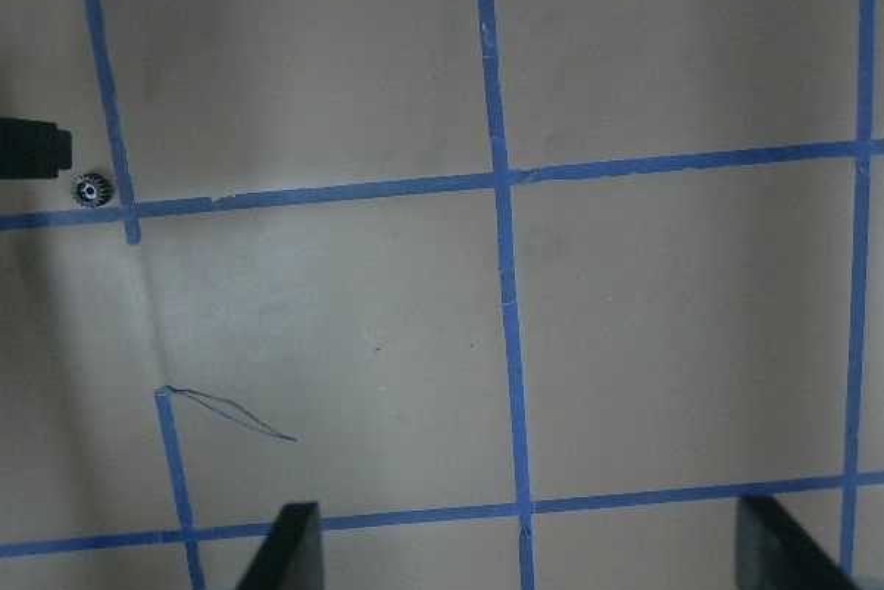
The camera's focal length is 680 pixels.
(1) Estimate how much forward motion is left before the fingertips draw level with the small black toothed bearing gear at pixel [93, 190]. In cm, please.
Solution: approximately 29.3 centimeters
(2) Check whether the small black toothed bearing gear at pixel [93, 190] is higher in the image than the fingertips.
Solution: yes
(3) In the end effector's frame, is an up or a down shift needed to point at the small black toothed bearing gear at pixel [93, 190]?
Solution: up
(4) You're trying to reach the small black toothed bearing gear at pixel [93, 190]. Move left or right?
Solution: left
